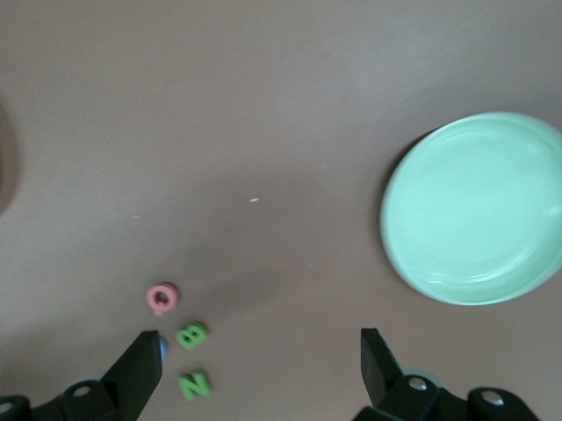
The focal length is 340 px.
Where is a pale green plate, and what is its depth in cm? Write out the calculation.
Pixel: (478, 206)
Edge pixels: (471, 116), (471, 304)
Size in pixels = 304 − 116 = 188 px
Actual size ≈ 19.9 cm
Distance from the camera = focal length × actual size / size in pixels = 340 × 19.9 / 188 = 36.0 cm
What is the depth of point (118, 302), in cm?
40.2
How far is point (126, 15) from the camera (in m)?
0.337
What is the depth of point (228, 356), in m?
0.412
